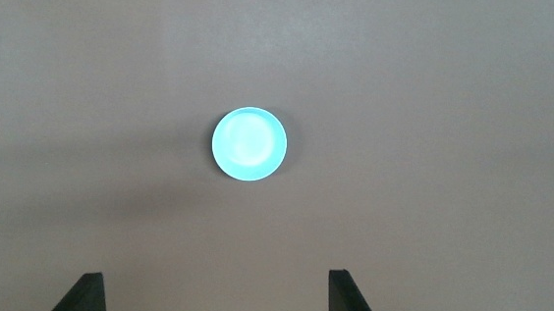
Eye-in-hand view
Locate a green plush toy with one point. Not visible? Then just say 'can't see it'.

can't see it

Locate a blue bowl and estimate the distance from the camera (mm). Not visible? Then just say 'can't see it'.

[248, 143], 647 mm

